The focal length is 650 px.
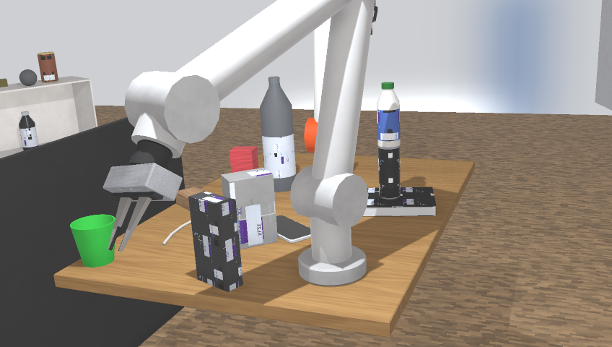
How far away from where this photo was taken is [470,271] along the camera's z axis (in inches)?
103.54

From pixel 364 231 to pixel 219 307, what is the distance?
1.365 ft

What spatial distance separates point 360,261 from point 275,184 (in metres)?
0.601

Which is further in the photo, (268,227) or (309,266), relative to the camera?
(268,227)

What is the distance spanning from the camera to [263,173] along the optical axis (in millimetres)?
1406

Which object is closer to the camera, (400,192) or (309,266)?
(309,266)

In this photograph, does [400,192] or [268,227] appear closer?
[268,227]

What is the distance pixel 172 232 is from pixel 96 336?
2.288 feet

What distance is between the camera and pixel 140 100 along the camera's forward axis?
3.160ft

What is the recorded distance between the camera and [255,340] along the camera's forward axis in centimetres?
220.3

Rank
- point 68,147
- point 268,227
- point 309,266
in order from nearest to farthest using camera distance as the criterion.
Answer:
point 309,266 < point 268,227 < point 68,147

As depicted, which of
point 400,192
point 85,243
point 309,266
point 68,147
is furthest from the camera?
point 68,147

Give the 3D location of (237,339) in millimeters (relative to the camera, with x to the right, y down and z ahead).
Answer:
(-237, 568, 2218)

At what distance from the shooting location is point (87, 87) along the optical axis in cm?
275.7

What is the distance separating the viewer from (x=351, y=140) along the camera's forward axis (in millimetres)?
1189

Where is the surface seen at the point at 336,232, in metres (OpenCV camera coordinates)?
(0.057, 0.110, 1.210)

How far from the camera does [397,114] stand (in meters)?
1.545

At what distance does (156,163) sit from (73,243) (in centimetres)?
107.6

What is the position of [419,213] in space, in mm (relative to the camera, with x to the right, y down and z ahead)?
(272, 96, 1545)

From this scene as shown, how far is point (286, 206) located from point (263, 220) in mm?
260

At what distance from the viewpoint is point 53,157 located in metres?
1.795

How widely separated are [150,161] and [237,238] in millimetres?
320

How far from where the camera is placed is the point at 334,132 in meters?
1.179
